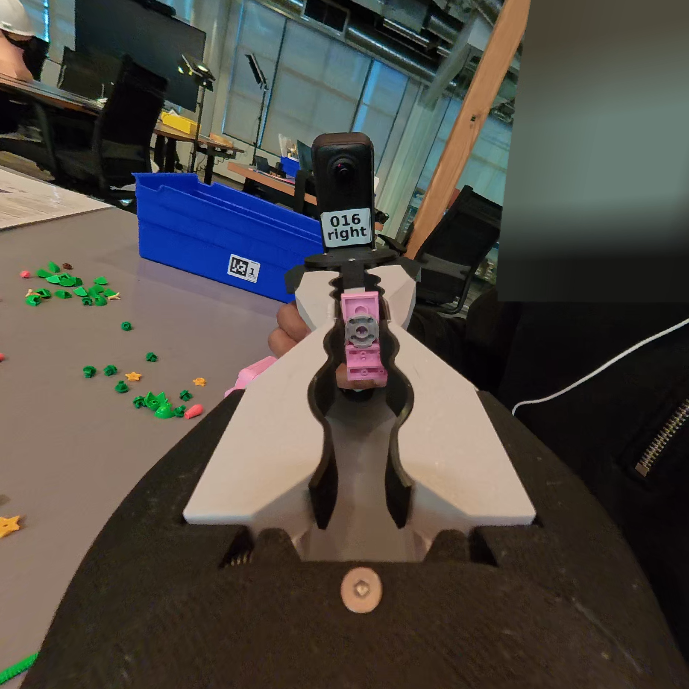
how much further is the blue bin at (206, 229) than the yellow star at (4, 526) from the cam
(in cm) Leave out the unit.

30.3

